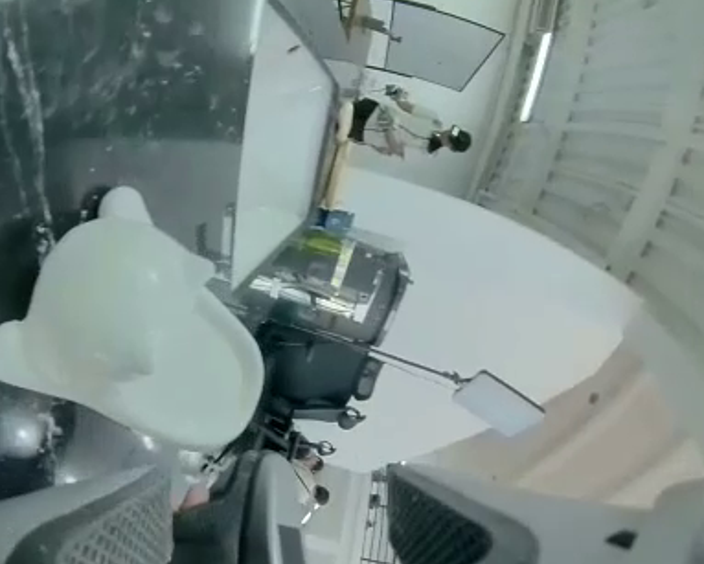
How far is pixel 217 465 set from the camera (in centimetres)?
229.4

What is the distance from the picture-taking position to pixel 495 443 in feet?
21.741

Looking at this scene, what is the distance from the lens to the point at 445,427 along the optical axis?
10.675 ft

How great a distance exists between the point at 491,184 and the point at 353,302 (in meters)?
4.759

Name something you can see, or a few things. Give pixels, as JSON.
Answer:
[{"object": "soap dish", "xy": [135, 326]}]

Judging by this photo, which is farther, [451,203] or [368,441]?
[368,441]

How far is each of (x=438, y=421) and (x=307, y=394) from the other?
7.001ft

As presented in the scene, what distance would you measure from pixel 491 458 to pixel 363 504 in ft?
12.436

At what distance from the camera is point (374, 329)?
177.5 cm

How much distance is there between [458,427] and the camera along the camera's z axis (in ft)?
10.695

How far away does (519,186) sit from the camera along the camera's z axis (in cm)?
367.0

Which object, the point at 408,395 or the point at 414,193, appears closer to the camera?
the point at 414,193

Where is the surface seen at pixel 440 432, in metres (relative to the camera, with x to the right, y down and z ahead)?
(1.230, 1.906, 3.334)

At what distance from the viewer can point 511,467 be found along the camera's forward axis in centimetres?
575.3

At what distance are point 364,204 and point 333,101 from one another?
2.499ft

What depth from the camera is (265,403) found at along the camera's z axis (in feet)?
5.214

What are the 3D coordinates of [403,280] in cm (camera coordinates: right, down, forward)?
(31.0, -1.4, 171.6)

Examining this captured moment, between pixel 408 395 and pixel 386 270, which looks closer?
pixel 386 270
